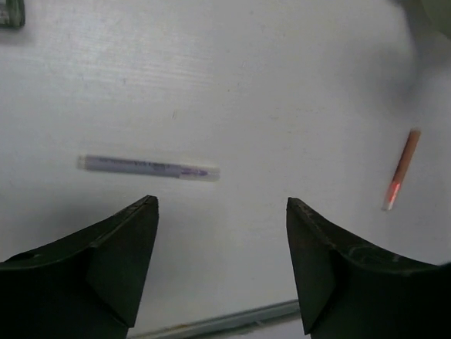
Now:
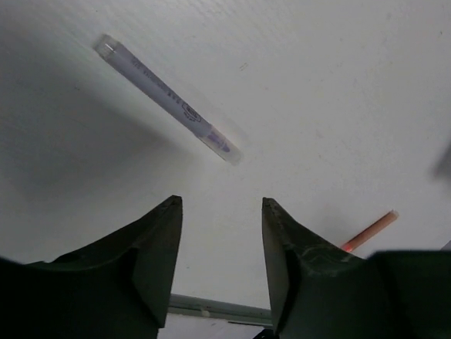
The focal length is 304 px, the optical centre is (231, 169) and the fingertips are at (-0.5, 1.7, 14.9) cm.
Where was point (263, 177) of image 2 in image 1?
[251, 175]
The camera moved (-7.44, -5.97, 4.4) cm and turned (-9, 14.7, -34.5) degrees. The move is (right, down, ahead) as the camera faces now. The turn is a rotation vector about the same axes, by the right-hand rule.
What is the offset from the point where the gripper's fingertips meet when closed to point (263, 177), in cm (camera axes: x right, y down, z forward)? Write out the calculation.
Match in image 1: (251, 175)
Lens distortion: small
With the camera's turn undone = (251, 175) rotated by (9, -14.7, 34.5) degrees = (184, 117)
Parallax in x = 184 − 263 = -79 px
Pixels from centre = 184 − 231 = -47 px
Depth = (focal length × move right − pixels from centre × move ahead) ÷ parallax = (304 × (-7.44) − (-47) × 4.4) ÷ (-79) = (-2261.76 − (-206.8)) ÷ (-79) = -2054.96 ÷ (-79) = 26.0 cm
Right of the camera = (x − centre x) × depth ÷ focal length = (263 − 231) × 26.0 ÷ 304 = 2.7 cm
Down from the camera = (y − centre y) × depth ÷ focal length = (177 − 169) × 26.0 ÷ 304 = 0.7 cm
From the fingertips = (right, down, depth) − fingertips = (2.7, 0.7, 26.0) − (-0.5, 1.7, 14.9) = (3.2, -1.0, 11.1) cm
Between the fingers? no
